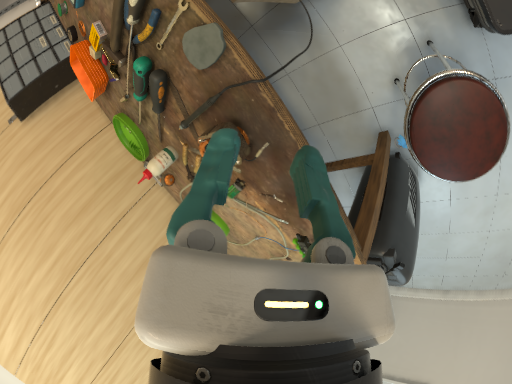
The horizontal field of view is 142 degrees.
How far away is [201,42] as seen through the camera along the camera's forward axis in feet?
0.688

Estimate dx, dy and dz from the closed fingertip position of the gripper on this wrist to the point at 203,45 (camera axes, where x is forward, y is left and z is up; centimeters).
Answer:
(9.1, 7.3, 16.4)

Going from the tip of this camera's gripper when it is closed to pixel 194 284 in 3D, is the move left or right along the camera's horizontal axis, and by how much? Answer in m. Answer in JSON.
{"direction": "left", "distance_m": 0.020}

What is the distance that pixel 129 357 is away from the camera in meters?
0.544

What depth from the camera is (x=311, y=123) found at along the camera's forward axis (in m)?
1.006

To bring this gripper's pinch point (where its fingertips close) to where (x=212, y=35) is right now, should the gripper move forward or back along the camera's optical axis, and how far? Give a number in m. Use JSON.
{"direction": "forward", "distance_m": 0.075}

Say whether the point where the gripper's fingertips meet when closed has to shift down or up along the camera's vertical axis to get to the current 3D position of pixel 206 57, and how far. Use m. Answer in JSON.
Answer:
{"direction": "up", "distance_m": 0.152}

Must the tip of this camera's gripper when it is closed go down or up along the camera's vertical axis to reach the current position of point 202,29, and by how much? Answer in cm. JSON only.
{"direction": "up", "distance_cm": 17.7}

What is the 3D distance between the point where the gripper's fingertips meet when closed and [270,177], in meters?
0.227

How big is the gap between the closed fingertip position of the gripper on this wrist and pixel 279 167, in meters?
0.199

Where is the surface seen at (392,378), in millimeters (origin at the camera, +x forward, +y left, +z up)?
(924, -1123, -1534)

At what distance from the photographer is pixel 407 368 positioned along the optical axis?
35.87 inches

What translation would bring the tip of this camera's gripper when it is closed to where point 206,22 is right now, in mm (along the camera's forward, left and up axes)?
(69, 67, 186)

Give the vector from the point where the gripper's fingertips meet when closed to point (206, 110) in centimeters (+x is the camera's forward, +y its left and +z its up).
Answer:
(19.1, 8.7, 10.9)

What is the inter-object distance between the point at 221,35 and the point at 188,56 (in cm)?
7.0

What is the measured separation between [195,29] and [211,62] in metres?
0.052

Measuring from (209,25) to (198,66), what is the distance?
2.62 inches

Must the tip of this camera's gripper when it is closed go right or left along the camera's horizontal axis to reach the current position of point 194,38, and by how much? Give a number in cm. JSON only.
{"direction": "left", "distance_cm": 8.6}

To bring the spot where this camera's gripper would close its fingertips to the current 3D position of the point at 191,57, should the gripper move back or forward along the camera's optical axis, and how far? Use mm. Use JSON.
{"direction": "forward", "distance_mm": 115}

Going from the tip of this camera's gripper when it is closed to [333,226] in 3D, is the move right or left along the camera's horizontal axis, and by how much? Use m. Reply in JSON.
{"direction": "right", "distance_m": 0.027}
